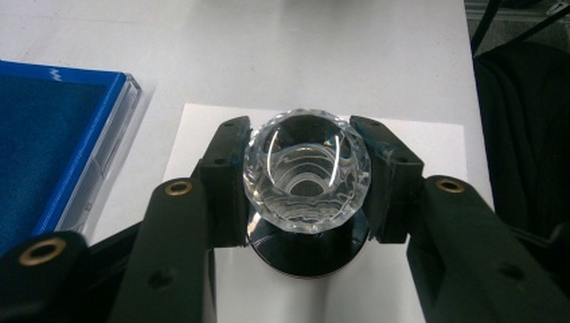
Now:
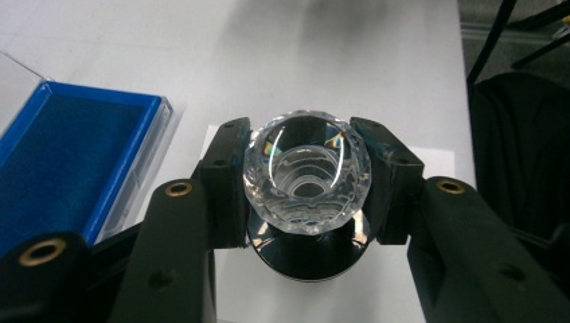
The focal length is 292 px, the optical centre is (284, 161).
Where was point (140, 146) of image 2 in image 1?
[102, 130]
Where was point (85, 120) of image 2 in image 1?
[37, 103]
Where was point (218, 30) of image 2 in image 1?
[192, 0]
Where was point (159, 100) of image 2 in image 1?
[123, 78]
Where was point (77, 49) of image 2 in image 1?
[31, 25]
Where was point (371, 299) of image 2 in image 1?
[372, 295]
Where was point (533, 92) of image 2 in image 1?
[538, 62]
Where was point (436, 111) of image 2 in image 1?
[438, 80]
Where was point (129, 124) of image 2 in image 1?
[89, 106]
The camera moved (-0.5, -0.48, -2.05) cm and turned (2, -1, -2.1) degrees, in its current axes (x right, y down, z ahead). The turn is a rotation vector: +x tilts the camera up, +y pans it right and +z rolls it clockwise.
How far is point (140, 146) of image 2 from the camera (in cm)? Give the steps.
Match in image 1: (102, 130)
Lens distortion: small
Without the rotation = (102, 130) rotated by (-2, 1, 2.1) degrees = (111, 134)
Shift in x = 111 - 140 = -29 px
Pixels from centre = 111 - 284 = -173 px
Depth = (focal length * move right - pixels from centre * move ahead) / shift = (292 * (-0.5) - (-173) * (-2.05)) / (-29) = (-146 - 354.65) / (-29) = -500.65 / (-29) = 17.3 cm
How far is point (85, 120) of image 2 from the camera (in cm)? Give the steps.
Match in image 1: (37, 103)
Lens distortion: small
Without the rotation = (37, 103) rotated by (-2, 1, 2.1) degrees = (49, 106)
Shift in x = 49 - 85 = -36 px
Pixels from centre = 49 - 284 = -235 px
Depth = (focal length * move right - pixels from centre * move ahead) / shift = (292 * (-0.5) - (-235) * (-2.05)) / (-36) = (-146 - 481.75) / (-36) = -627.75 / (-36) = 17.4 cm
